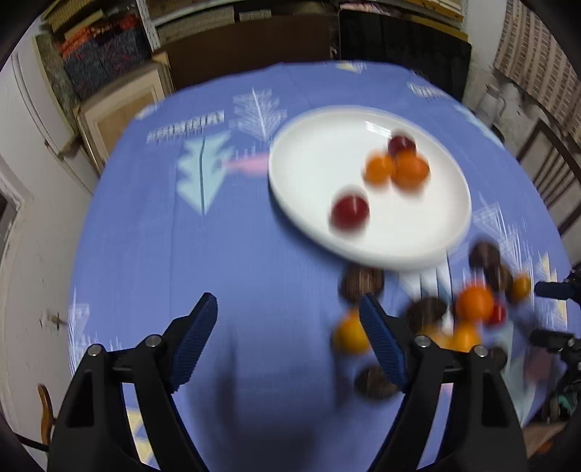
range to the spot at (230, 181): 10.9 inches
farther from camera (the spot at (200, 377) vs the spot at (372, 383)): the spot at (200, 377)
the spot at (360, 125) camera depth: 11.8 inches
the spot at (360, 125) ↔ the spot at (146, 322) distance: 15.2 inches
